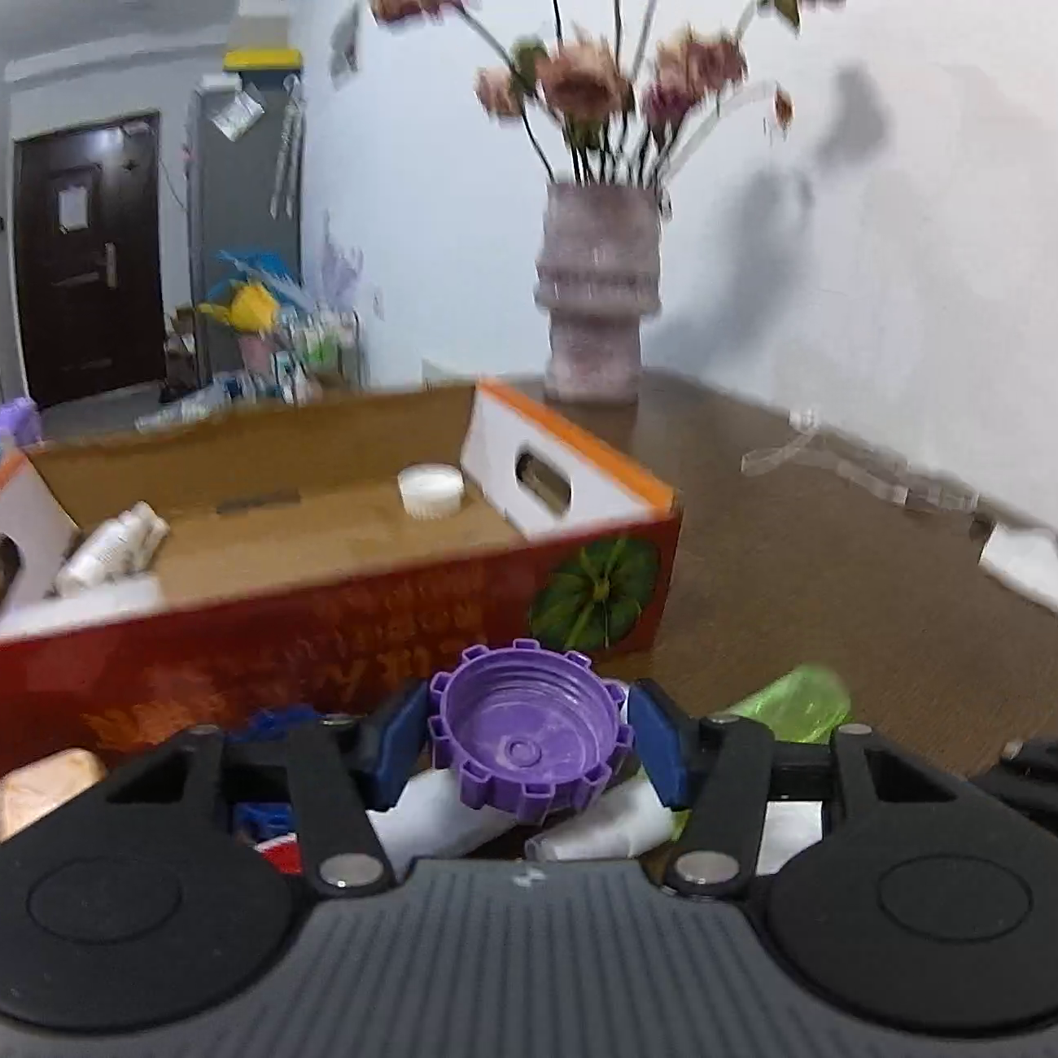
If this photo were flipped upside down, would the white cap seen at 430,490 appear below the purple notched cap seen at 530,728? Yes
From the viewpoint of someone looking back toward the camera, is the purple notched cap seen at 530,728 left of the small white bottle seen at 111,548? Yes
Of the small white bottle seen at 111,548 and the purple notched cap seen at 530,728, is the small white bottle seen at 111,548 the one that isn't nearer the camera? Yes
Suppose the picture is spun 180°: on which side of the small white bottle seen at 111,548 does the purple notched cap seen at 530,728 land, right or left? Left
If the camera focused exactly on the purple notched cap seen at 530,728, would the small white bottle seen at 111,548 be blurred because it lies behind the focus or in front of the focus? Behind the focus
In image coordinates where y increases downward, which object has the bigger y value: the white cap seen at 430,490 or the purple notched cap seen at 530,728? The purple notched cap
